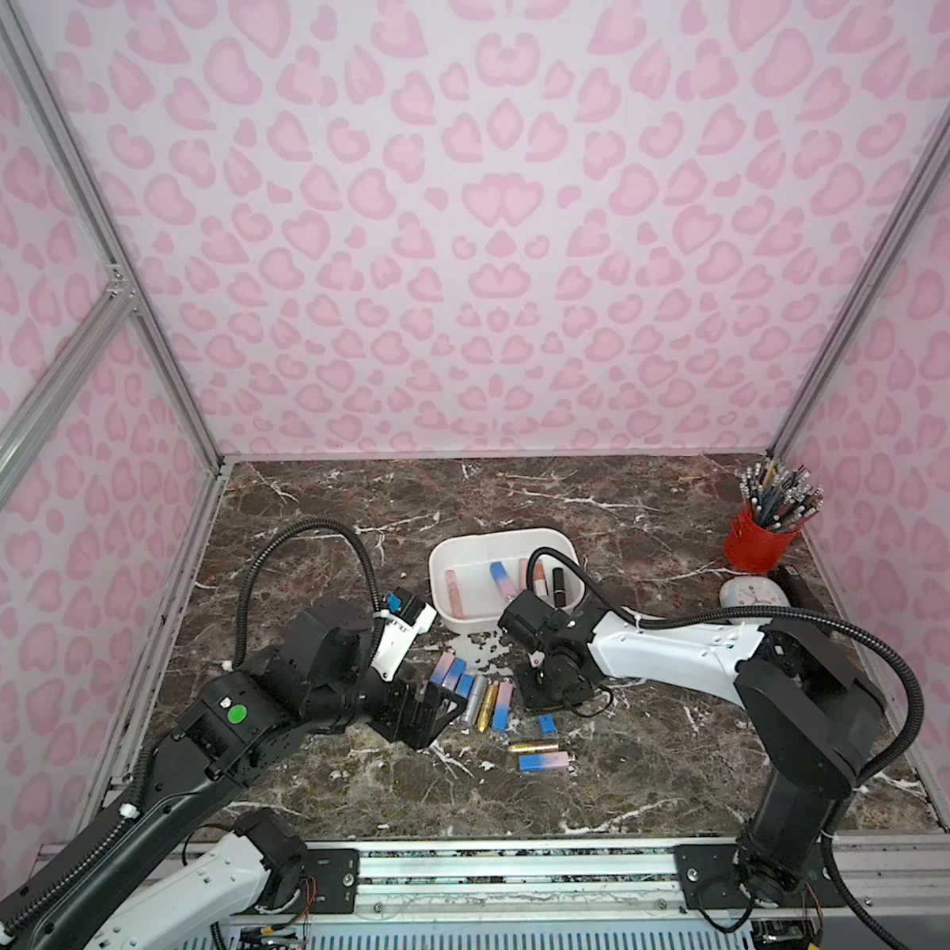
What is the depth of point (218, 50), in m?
0.751
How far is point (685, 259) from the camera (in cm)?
96.6
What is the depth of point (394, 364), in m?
1.116
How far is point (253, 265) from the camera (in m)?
0.964
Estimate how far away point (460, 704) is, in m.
0.659
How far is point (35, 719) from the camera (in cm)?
77.7
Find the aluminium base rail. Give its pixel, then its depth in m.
(903, 879), 0.763 m
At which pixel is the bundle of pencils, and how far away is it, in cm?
(786, 496), 92.2 cm
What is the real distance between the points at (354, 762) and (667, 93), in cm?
102.2
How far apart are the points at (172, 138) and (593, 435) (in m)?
0.880
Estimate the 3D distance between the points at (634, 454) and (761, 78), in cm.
65.6
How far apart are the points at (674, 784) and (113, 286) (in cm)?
111.8
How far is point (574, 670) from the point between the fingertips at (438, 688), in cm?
16.3
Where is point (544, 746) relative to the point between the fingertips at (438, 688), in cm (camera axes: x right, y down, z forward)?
14.5, 12.8, 14.4
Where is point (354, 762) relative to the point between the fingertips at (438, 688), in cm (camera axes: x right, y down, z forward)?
-12.8, 15.3, 14.8
